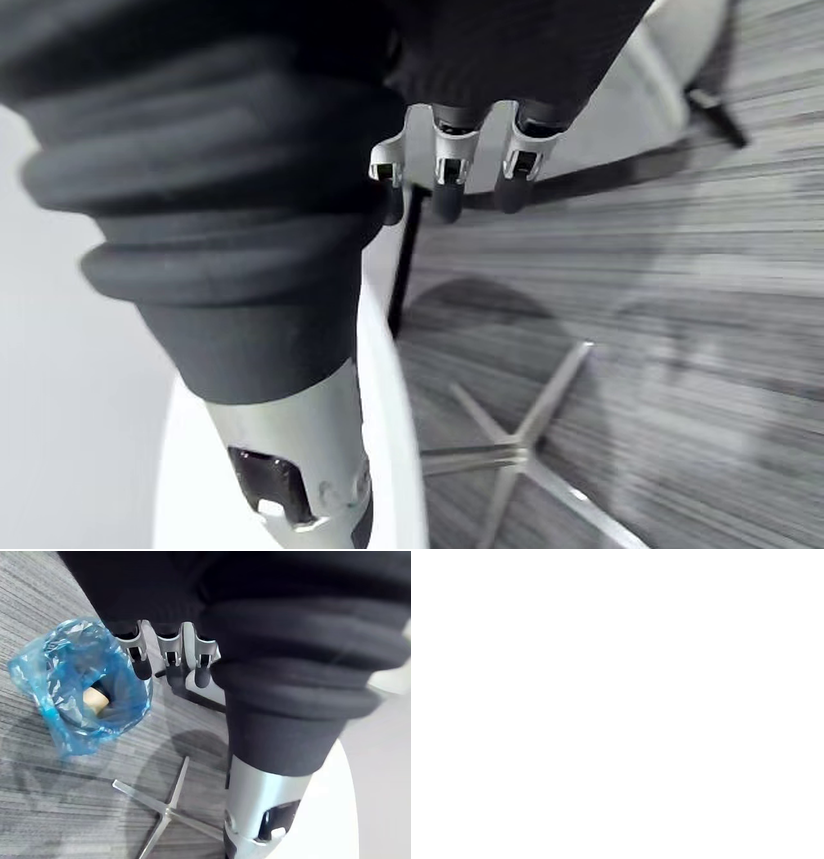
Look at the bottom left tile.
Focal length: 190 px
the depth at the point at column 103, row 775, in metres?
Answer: 0.565 metres or so.
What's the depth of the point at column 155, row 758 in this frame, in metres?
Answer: Its depth is about 0.674 metres.
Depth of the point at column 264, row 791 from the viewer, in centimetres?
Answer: Maybe 7.7 centimetres.
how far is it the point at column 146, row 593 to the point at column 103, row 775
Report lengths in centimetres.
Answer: 61.5 centimetres or so.
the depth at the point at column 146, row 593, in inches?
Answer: I'd say 2.8 inches.
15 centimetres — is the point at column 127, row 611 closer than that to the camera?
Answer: yes
